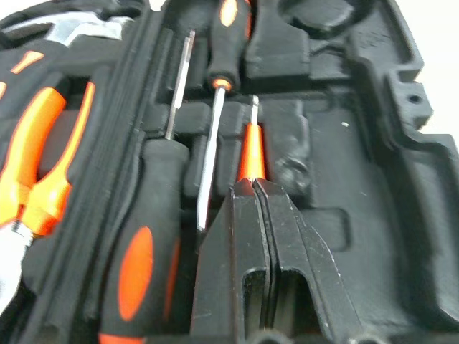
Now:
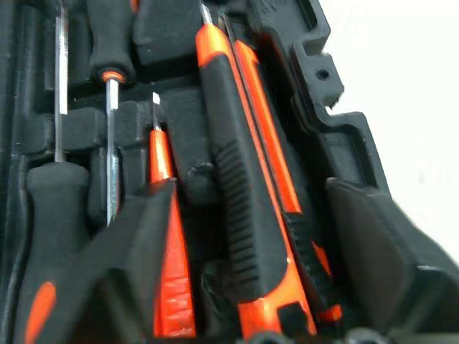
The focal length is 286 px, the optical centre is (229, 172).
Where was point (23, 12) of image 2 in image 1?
[163, 32]
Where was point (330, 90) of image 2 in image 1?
[420, 112]
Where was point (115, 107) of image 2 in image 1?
[221, 106]
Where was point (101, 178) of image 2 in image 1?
[201, 158]
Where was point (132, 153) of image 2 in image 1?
[229, 142]
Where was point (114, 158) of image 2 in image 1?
[214, 144]
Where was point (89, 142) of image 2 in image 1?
[196, 129]
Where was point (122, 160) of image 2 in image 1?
[220, 148]
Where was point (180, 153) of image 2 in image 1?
[272, 148]
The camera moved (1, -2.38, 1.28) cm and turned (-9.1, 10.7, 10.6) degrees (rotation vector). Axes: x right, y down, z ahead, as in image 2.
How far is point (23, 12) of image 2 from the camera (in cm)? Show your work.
Match in image 1: (163, 32)
Lens distortion: small
With the camera's turn undone = (163, 32) rotated by (9.1, -10.7, -10.6) degrees = (59, -20)
Shift in x = 59 - 23 = 36 px
Pixels from centre = 59 - 229 = -170 px
Depth = (focal length * move right - pixels from centre * move ahead) / shift = (286 * 1 - (-170) * 1.28) / 36 = (286 - (-217.6)) / 36 = 503.6 / 36 = 14.0 cm
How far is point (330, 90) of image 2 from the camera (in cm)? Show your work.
Match in image 1: (420, 112)
Lens distortion: small
With the camera's turn undone = (420, 112) rotated by (9.1, -10.7, -10.6) degrees = (341, 42)
Shift in y = 42 - 90 = -48 px
Pixels from centre = 42 - 172 = -130 px
Depth = (focal length * move down - pixels from centre * move ahead) / shift = (286 * (-2.38) - (-130) * 1.28) / (-48) = (-680.68 - (-166.4)) / (-48) = -514.28 / (-48) = 10.7 cm
